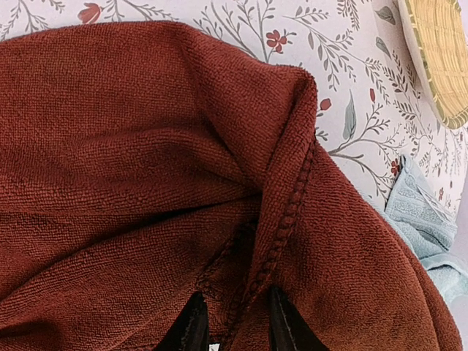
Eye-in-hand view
From the end effector fingertips to the light blue towel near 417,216 it is 17.1 centimetres.
For the fingertips to be even with the cloth near 168,173, the arm must advance 2.8 centimetres.
The cloth near 168,173 is positioned to the gripper's left.
